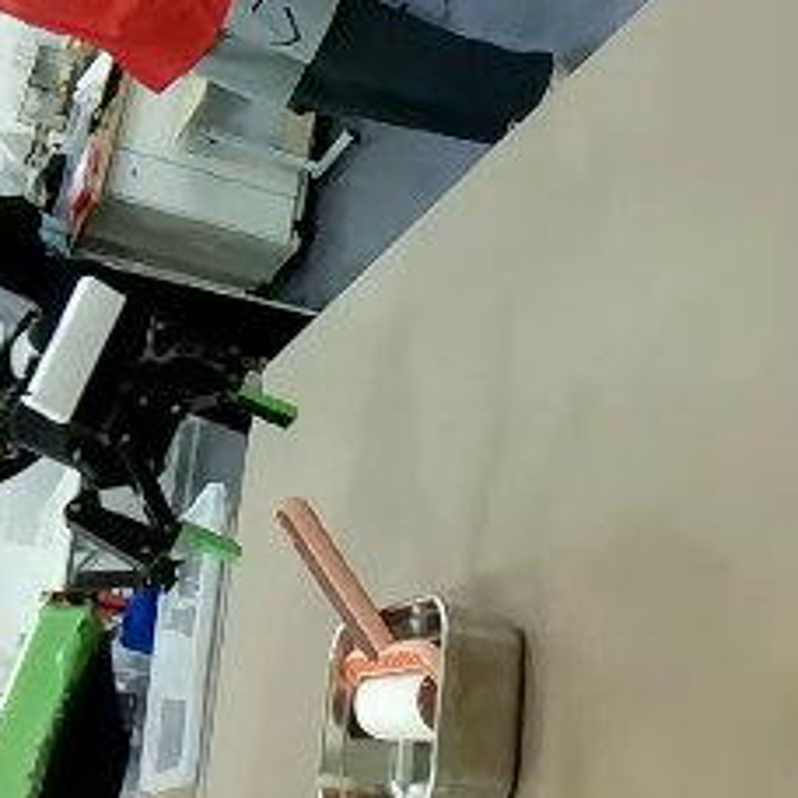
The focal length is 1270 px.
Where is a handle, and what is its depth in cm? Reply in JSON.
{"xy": [358, 614], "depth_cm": 74.1}
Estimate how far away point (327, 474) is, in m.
1.097
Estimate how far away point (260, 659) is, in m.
1.149
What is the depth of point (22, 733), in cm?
11.6
